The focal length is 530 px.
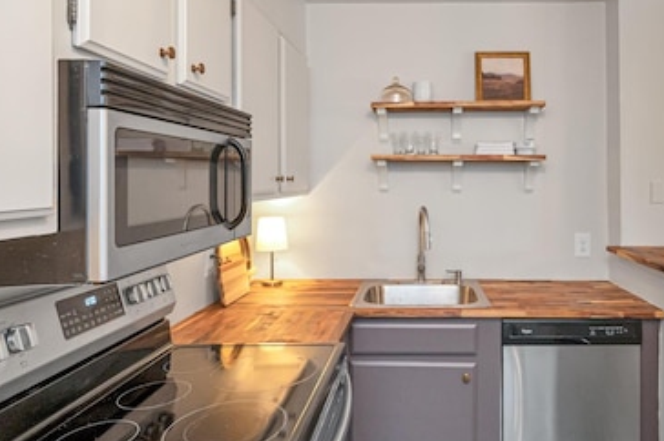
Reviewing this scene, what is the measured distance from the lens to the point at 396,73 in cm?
291

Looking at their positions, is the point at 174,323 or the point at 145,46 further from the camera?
the point at 174,323

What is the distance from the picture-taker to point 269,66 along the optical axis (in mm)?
2171

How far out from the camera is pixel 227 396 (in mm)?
1401

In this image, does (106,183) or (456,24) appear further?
(456,24)

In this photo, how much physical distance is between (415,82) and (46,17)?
2.16 m

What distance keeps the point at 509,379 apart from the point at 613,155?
1329 mm

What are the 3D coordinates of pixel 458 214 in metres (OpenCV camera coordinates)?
(0.72, -0.04, 2.87)

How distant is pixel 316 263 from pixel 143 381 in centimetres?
155

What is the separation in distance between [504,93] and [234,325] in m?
1.82

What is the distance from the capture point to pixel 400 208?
293 cm

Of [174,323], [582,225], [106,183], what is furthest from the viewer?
[582,225]

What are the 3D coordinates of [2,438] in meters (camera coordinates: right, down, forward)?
(-0.61, 0.41, 1.13)

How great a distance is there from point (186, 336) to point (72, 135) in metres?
1.14

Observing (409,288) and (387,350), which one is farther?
(409,288)

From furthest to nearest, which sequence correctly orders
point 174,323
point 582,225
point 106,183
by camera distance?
point 582,225 → point 174,323 → point 106,183

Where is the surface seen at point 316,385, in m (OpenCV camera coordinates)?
(-0.03, 0.43, 1.42)

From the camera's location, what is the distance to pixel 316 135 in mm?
2995

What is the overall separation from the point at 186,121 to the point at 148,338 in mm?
751

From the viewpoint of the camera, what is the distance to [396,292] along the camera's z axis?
2825 mm

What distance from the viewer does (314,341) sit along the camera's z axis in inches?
71.3

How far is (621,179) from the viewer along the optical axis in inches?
99.6

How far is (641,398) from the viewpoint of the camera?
2129 millimetres
